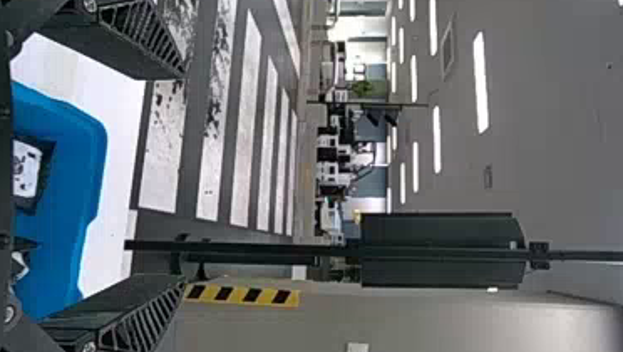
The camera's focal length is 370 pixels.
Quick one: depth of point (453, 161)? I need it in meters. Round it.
5.8m.
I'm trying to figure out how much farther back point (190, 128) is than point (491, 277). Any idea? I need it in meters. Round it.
0.9m.
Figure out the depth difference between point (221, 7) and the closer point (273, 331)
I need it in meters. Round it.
0.8m.
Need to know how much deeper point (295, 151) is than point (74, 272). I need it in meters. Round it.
6.5m.
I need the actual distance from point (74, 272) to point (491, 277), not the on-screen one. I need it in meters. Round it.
1.6m.
